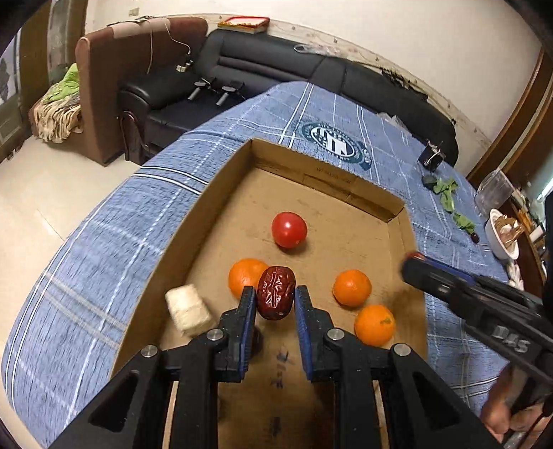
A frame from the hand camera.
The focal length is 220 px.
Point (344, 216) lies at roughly 0.243 m from the camera.
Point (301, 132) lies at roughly 0.348 m from the camera.
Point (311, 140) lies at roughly 0.340 m from the camera.
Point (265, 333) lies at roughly 0.143 m from the camera.
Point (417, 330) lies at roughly 0.146 m from the camera.
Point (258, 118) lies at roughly 0.324 m from the camera.
